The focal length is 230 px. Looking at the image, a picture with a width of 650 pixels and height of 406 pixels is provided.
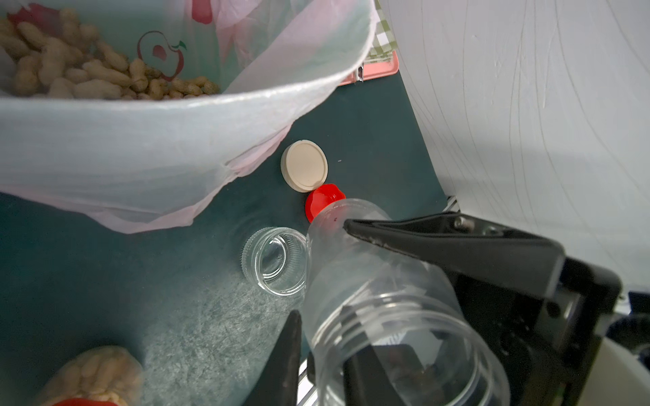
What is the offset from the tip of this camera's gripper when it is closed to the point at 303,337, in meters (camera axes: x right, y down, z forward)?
(-0.023, 0.122, 0.201)

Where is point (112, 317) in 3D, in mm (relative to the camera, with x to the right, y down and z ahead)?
(-215, 117, 234)

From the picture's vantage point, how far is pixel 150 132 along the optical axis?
7.0cm

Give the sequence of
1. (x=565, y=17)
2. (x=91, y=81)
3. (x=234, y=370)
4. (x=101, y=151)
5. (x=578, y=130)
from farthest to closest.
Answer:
(x=578, y=130), (x=565, y=17), (x=234, y=370), (x=91, y=81), (x=101, y=151)

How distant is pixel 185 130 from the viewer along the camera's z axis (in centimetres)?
7.7

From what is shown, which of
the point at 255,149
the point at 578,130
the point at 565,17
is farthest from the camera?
the point at 578,130

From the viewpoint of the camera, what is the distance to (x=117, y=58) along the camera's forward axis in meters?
0.194

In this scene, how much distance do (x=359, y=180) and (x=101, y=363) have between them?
1.329 feet

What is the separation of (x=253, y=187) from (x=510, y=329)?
304mm

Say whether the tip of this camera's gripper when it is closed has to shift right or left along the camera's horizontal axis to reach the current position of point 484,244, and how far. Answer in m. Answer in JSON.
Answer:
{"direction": "right", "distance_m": 0.066}

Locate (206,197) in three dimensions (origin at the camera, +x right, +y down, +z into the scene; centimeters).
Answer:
(-6.1, 0.1, 12.2)

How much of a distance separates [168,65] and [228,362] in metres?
0.325

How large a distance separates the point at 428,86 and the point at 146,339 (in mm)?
717

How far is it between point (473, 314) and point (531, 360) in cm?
2.9

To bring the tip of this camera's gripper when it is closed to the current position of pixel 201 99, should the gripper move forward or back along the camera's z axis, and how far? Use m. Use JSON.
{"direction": "back", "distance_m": 0.028}

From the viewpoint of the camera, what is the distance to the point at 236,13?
0.584ft

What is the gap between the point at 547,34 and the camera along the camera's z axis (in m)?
0.421

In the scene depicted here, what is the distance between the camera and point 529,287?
86 mm

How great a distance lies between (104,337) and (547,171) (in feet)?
2.569

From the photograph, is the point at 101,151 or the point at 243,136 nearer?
the point at 101,151

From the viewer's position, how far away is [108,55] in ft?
0.625

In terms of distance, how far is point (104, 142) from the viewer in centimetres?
6.8

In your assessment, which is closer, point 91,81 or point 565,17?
point 91,81

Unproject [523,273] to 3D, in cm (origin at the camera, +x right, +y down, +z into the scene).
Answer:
(7.7, 2.8, 8.6)

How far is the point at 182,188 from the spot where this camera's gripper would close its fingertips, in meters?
0.090

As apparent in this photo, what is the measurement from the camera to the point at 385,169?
1.660ft
